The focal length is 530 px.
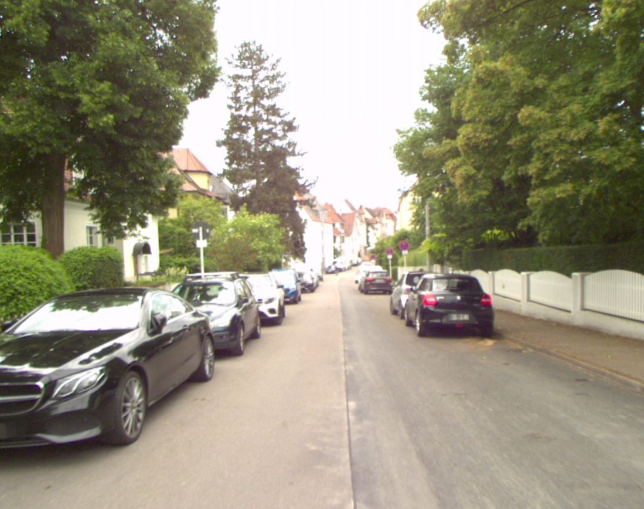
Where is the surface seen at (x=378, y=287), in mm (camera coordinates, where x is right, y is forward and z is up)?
(3667, 34129, -2137)

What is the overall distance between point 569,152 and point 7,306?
11.2m

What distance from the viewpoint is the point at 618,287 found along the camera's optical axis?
10927mm

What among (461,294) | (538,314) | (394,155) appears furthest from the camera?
(394,155)

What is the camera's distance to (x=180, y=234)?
38.6m

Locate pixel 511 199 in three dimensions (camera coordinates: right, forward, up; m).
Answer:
(6.92, 19.39, 1.95)

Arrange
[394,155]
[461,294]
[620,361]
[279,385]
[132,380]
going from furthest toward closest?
[394,155], [461,294], [620,361], [279,385], [132,380]

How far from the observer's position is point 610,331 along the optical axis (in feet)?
35.9

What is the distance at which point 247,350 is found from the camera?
38.4 ft

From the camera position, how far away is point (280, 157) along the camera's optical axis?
176 ft

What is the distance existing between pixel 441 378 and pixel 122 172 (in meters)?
15.1

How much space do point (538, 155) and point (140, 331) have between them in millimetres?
8121

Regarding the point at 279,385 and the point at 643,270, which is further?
the point at 643,270

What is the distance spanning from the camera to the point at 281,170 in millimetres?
50209

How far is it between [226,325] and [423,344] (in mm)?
4636

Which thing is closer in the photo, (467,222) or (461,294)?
(461,294)

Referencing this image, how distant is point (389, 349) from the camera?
434 inches

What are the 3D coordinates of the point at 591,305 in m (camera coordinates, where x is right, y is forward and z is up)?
(6.20, 12.05, -1.19)

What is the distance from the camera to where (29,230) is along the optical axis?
24440 millimetres

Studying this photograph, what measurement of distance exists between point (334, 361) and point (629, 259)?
6665 millimetres

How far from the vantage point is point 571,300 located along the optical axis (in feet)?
43.2

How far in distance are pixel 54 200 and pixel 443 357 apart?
607 inches
